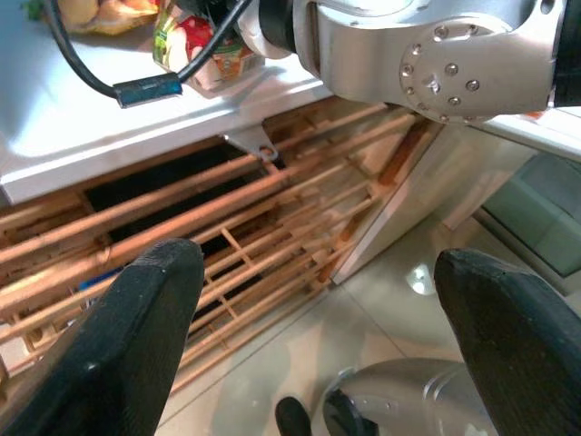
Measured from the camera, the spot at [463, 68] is 15 centimeters away.
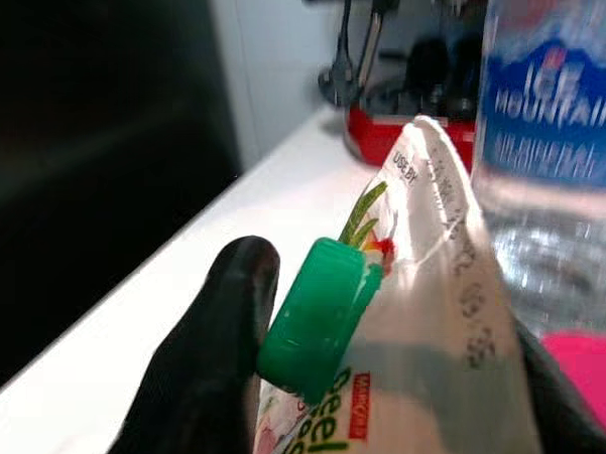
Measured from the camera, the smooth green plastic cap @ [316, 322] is 8 centimeters away.
